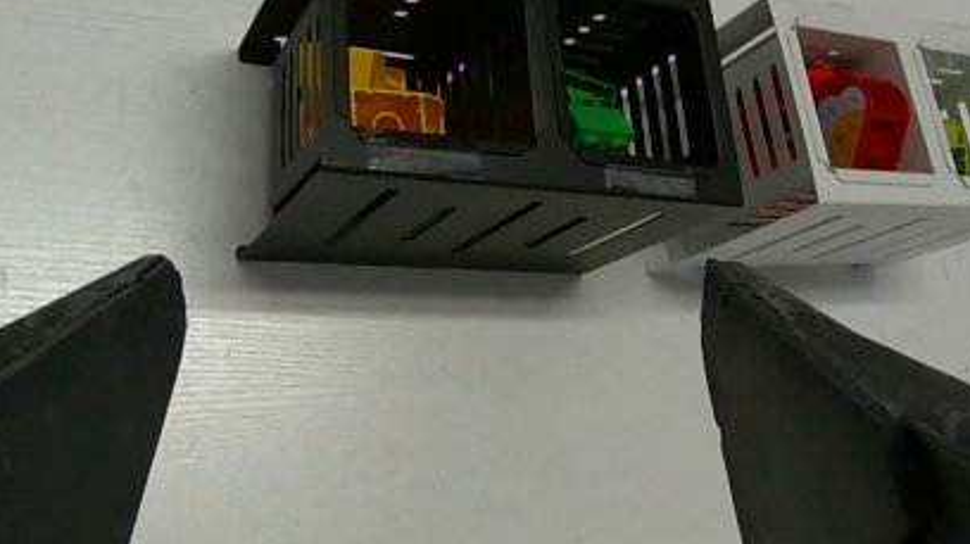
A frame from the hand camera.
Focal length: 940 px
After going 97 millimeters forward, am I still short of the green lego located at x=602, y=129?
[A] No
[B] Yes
B
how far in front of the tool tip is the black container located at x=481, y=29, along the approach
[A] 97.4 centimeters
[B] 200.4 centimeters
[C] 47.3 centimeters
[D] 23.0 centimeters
D
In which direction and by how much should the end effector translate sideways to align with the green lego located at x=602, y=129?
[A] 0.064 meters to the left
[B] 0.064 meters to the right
B
